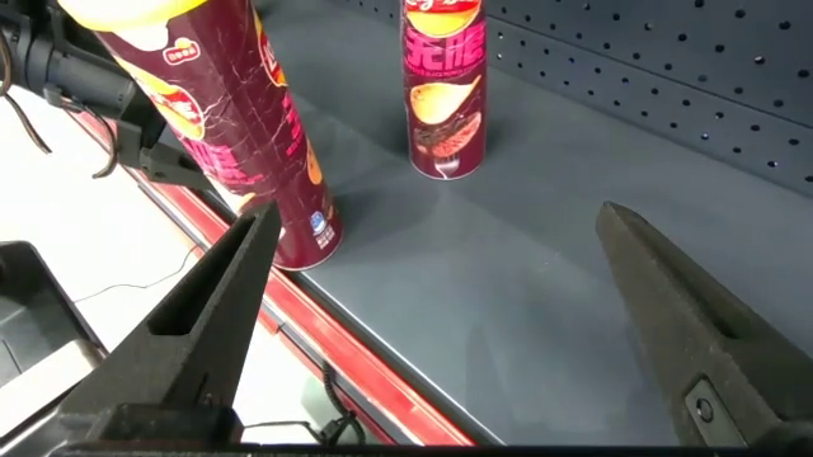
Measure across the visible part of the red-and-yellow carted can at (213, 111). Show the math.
Actual span ~ 5.8 cm
Endpoints: (180, 139), (276, 60)
Apparent span = sqrt((276 - 180)**2 + (139 - 60)**2) = 124 px
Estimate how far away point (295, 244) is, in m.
0.28
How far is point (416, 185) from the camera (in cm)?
35.3
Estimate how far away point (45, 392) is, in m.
0.42
